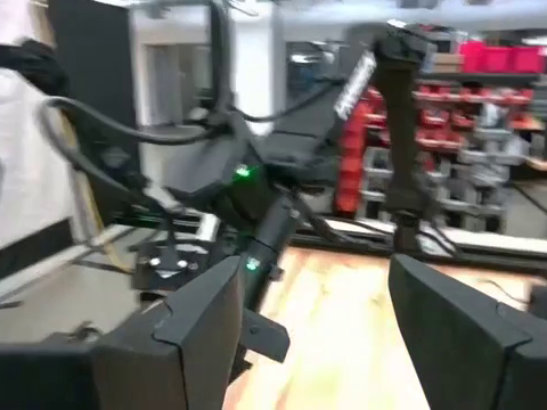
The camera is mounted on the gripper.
closer to camera: the point at (448, 308) or the point at (46, 283)?
a: the point at (46, 283)
b: the point at (448, 308)
b
The point at (95, 237) — depth?
a: 8.8 feet
b: 6.0 feet
a
Distance of the point at (187, 30) from the lens?
a: 15.8 feet
b: 32.9 feet
a
If I'm looking through this camera, how far away is the point at (33, 122)?
a: 7.0 feet
b: 20.3 feet
c: 14.3 feet
d: 10.0 feet
a
